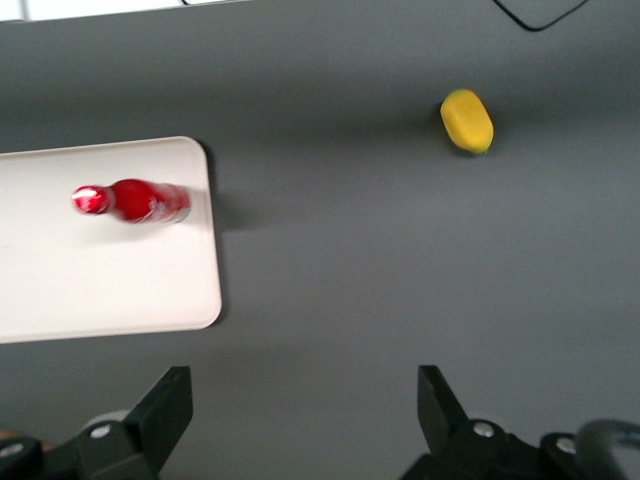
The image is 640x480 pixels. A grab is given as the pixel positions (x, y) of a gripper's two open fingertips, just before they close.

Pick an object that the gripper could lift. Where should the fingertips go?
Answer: [[116, 225], [117, 176]]

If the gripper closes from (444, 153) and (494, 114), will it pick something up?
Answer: Yes

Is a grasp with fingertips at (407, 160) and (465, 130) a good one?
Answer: No

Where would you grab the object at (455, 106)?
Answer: [[436, 144], [490, 104]]

